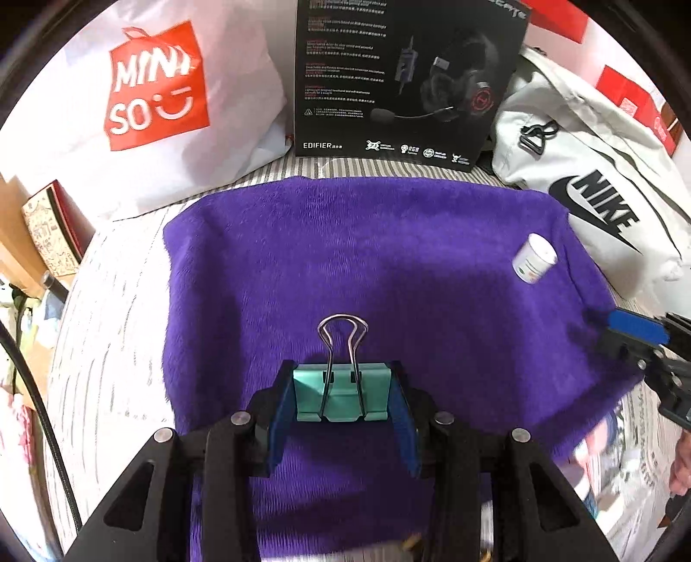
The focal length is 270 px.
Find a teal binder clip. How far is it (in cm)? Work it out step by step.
Pixel: (334, 393)
Edges: (296, 367), (388, 367)
Size in pixels = 388 − 296 = 92 px
Real size ≈ 3.9 cm
Distance from the camera = focal length × real size / size in pixels = 270 × 3.9 / 92 = 11.4 cm
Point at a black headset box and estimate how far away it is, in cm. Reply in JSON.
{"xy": [409, 81], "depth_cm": 17.3}
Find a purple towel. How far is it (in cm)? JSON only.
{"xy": [413, 256], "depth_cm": 18.3}
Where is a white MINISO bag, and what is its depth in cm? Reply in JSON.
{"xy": [190, 133], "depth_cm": 13.7}
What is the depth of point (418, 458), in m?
0.062
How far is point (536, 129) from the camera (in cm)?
18.9
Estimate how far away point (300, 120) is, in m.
0.208
